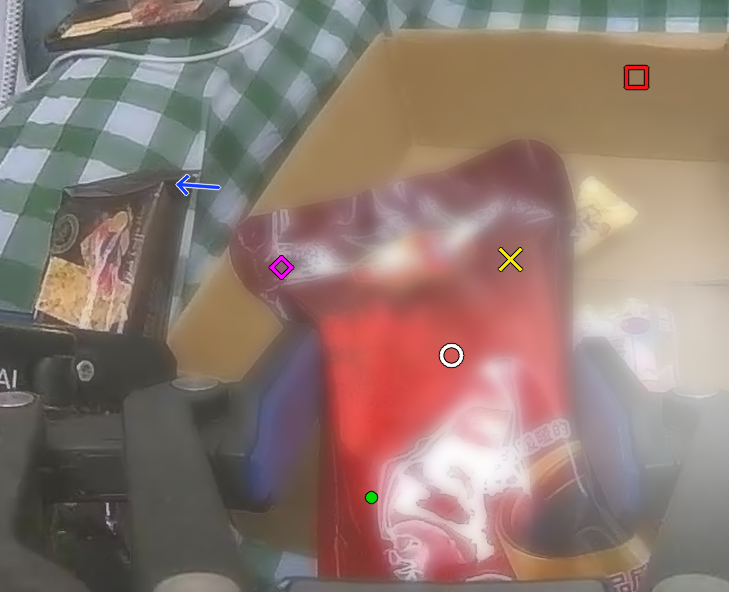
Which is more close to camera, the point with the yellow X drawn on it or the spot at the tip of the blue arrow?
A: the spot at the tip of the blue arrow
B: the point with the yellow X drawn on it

B

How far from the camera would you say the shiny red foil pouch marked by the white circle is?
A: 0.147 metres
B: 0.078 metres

A

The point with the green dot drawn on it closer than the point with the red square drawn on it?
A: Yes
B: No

A

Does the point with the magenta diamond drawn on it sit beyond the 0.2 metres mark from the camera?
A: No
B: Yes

A

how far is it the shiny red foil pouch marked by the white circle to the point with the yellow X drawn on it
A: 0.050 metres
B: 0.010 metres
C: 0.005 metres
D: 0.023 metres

D

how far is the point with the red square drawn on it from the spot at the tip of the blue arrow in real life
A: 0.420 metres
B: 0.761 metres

A

